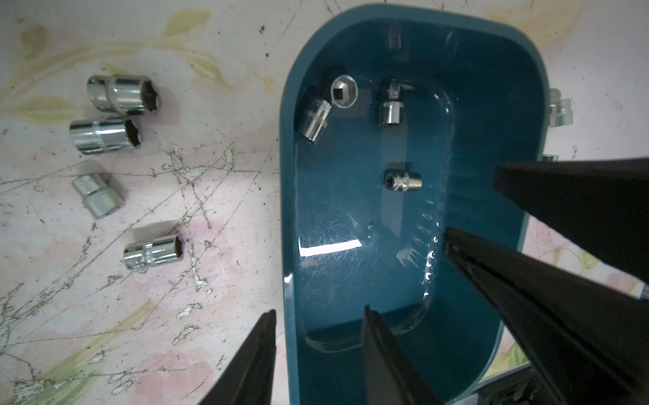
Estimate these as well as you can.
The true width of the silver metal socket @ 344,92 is 2 cm.
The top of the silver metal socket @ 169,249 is 2 cm above the table.
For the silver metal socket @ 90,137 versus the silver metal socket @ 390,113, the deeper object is the silver metal socket @ 390,113.
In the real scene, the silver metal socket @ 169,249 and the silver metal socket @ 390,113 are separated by 17 cm, point to point.
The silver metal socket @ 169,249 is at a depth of 14 cm.
